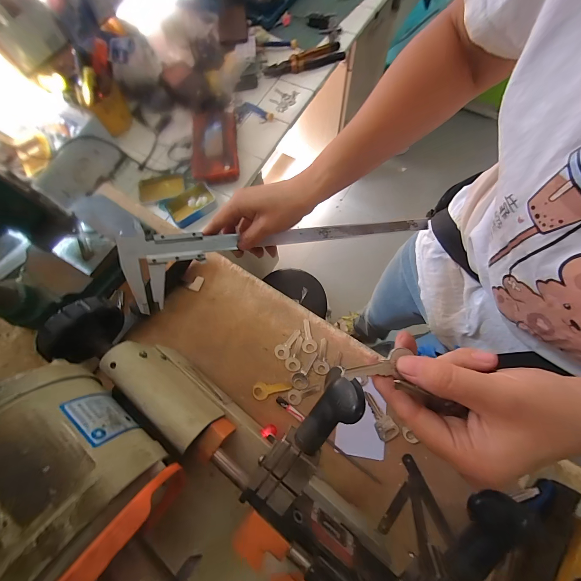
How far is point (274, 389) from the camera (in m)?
0.321
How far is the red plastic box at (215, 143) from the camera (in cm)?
60.7
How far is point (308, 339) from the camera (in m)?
0.338
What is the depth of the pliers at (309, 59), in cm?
69.7
